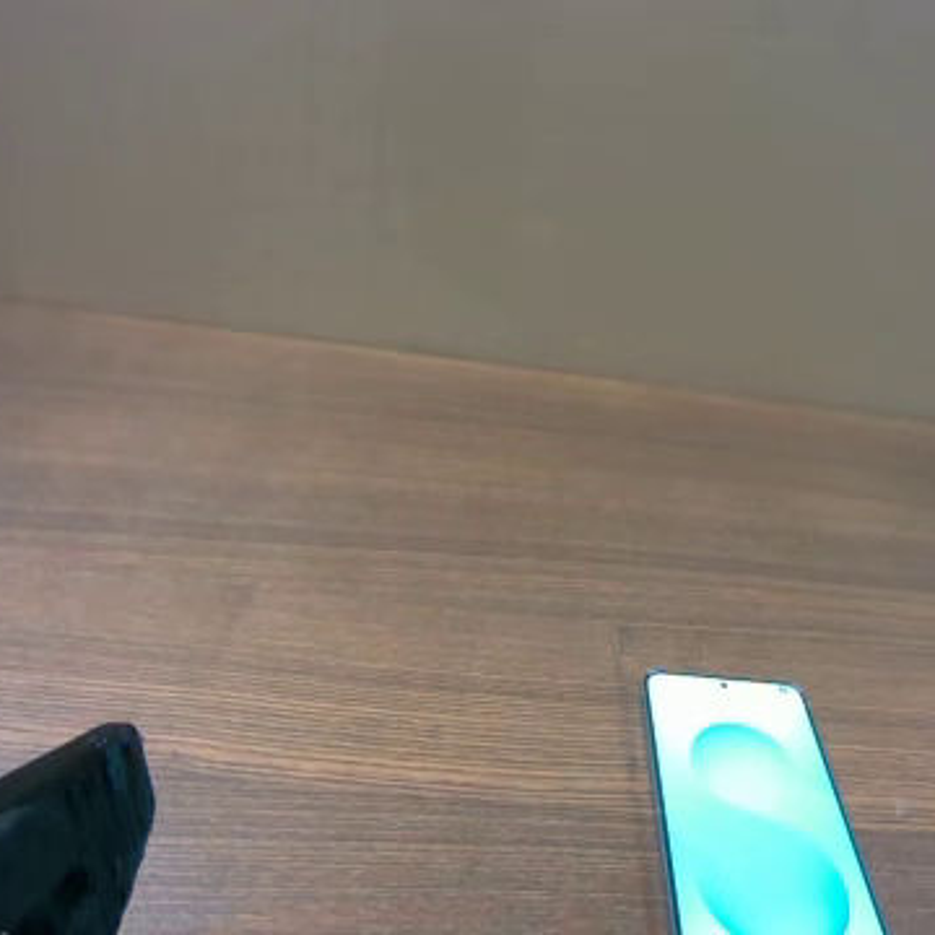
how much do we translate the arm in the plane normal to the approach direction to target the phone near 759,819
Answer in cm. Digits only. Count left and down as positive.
[-6.9, +17.0]
